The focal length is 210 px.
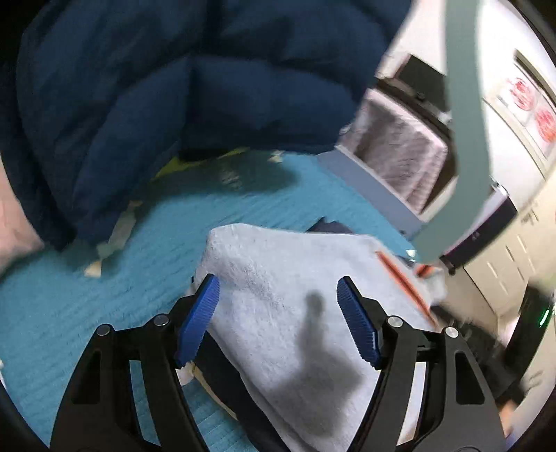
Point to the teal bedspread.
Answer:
(87, 313)

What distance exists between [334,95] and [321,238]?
25.1 cm

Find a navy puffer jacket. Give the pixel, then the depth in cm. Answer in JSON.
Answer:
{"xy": [209, 87], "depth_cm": 20.8}

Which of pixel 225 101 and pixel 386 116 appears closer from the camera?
pixel 225 101

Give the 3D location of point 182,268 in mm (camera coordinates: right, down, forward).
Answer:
(-154, 70, 321)

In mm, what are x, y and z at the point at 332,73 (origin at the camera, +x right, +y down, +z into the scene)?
(84, -235, 262)

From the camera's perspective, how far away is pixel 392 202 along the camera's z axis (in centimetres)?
56.6

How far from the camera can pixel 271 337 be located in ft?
0.384

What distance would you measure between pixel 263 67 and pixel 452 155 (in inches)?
57.33

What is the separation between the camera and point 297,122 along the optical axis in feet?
1.011

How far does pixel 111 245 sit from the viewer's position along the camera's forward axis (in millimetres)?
291

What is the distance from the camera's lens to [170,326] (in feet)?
0.219

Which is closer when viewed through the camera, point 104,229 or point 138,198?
point 104,229

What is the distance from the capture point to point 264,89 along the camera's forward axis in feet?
0.798

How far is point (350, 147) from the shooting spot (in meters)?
0.608

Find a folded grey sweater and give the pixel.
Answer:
(295, 296)

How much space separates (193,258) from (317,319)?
268 mm

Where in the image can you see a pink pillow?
(14, 236)

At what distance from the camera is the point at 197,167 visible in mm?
473

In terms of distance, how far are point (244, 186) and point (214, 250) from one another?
0.363 meters

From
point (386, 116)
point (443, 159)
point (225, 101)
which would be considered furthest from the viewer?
point (443, 159)
